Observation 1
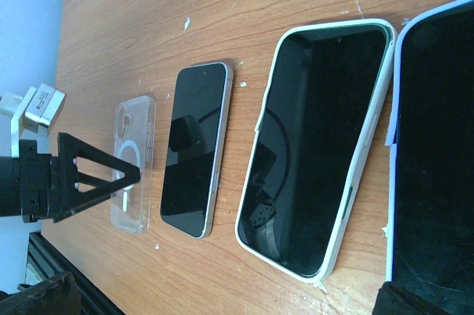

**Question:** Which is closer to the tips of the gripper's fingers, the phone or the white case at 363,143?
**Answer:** white case

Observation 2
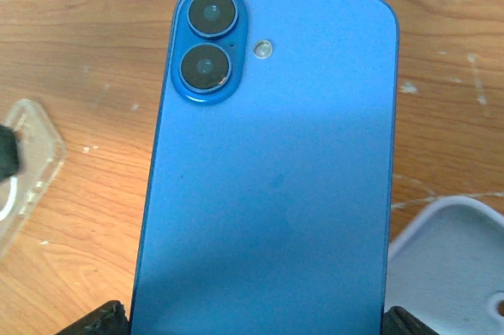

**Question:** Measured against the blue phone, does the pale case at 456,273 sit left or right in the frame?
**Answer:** right

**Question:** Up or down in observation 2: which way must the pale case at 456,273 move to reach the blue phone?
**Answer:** up

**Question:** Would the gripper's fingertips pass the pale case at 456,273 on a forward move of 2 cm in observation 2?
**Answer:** no

